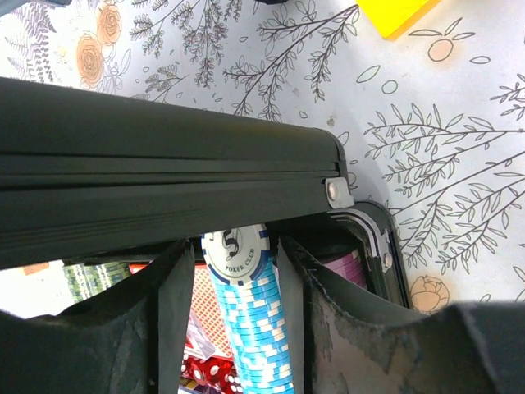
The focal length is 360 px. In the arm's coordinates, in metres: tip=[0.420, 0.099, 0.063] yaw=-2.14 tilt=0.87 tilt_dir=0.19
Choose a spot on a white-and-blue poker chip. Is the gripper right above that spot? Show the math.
White-and-blue poker chip: at (238, 254)
Spot straight below the gripper: (257, 234)
Gap right in the picture ≈ -0.010 m
Gap up in the picture ≈ -0.012 m
Picture right, in the arm's axes = (cos(yaw), sin(yaw)) = (cos(-2.14), sin(-2.14)) = (-0.539, -0.842)
Picture up, in the arm's axes = (-sin(yaw), cos(yaw)) = (0.842, -0.539)
Move = gap right * picture right + gap up * picture up = -0.010 * (-0.539, -0.842) + (-0.012) * (0.842, -0.539) = (-0.005, 0.015) m
Goal = tip + move = (0.420, 0.099) + (-0.005, 0.015) = (0.415, 0.114) m
Distance to move = sqrt((-0.005)^2 + 0.015^2) = 0.016 m
Lined up (within 0.02 m)? 0.016 < 0.02, so yes
